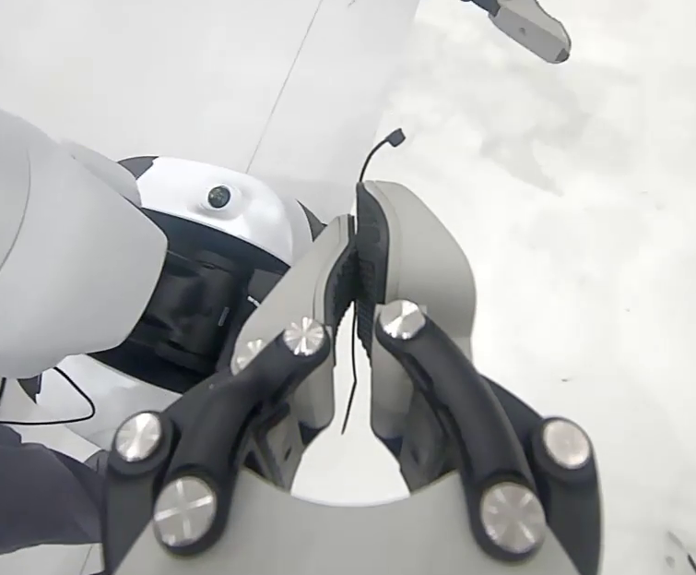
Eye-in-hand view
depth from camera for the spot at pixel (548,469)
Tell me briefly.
The range from the camera to the spot at pixel (548,469) is 7.0 centimeters.
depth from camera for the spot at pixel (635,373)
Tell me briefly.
The range from the camera to the spot at pixel (635,373) is 29.5 centimeters.
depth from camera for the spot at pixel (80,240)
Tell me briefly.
The range from the camera to the spot at pixel (80,240) is 38.2 centimeters.
